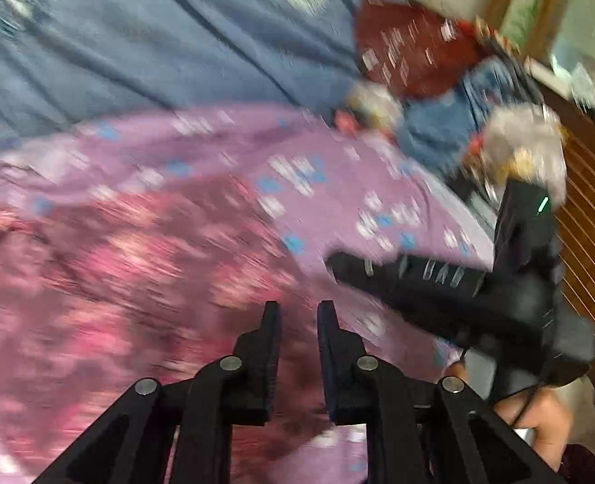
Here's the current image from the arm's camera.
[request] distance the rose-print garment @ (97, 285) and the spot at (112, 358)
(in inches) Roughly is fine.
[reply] 2 in
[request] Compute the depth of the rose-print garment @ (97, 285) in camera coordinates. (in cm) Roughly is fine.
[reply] 16 cm
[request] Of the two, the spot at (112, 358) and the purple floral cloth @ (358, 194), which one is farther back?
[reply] the purple floral cloth @ (358, 194)
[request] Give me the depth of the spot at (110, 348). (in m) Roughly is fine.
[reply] 0.14 m
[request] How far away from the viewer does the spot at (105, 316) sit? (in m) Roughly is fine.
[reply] 0.15 m
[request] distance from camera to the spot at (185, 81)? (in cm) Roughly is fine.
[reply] 37 cm
